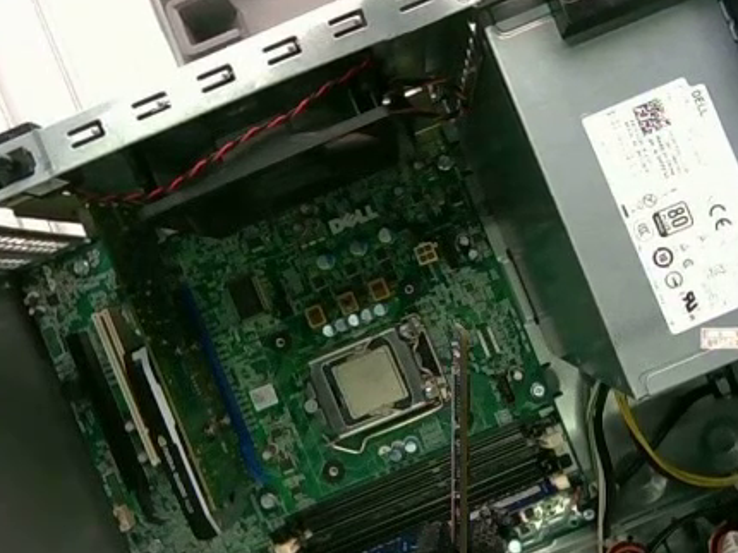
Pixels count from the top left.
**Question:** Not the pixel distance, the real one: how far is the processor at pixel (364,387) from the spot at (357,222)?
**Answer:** 3.5 inches

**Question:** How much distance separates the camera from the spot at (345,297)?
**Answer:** 14.3 inches

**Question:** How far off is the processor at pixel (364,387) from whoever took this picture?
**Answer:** 14.2 inches

